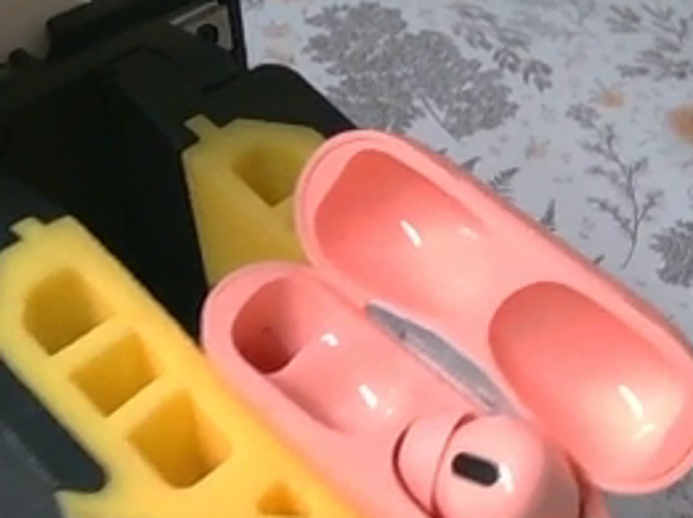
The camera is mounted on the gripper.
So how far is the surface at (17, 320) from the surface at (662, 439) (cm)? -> 8.0 centimetres
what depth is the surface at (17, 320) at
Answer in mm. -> 129 millimetres
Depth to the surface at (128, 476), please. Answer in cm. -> 12.1 centimetres
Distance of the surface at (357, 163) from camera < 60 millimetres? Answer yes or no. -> no
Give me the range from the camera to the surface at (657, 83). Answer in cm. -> 57.0 centimetres
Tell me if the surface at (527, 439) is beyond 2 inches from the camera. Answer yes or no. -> yes
